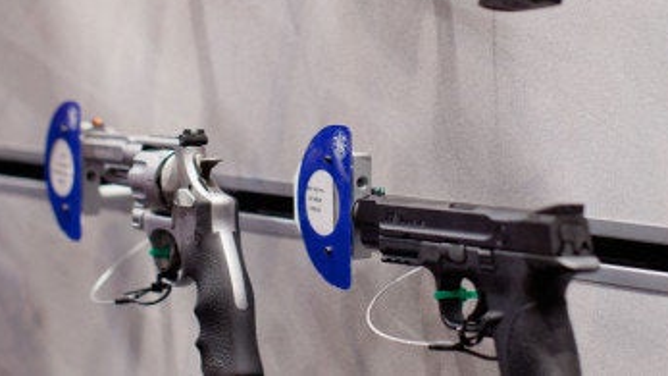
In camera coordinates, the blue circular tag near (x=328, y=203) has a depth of 138cm.
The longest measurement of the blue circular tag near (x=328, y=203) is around 11cm.
